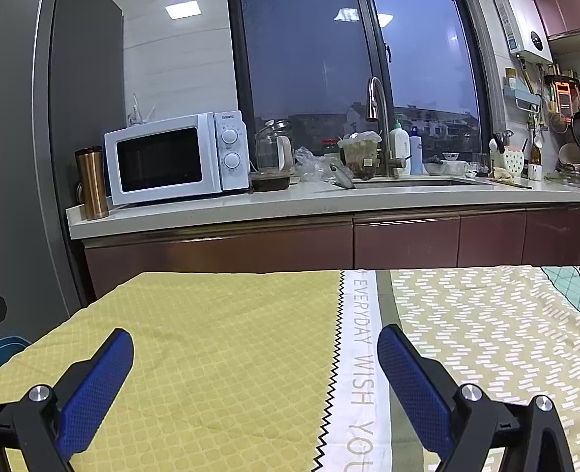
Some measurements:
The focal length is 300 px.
distance camera the point at (251, 348)
Measure in cm.

Approximately 29.2 cm.

Which of the two, the point at (99, 113) or the point at (284, 206), is further from the camera?

Probably the point at (99, 113).

Estimate, in the real 3D scene, the distance from the point at (284, 206) to the point at (107, 389). Measure in cm.

It comes to 65.4 cm.

